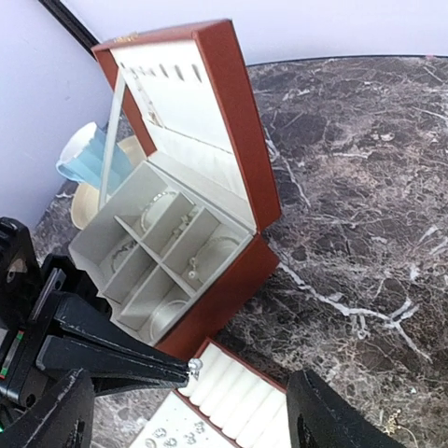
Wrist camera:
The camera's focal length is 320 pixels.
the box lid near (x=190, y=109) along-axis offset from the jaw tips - 0.227 m.
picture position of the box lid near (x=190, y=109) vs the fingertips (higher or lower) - Higher.
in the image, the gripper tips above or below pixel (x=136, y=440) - Above.
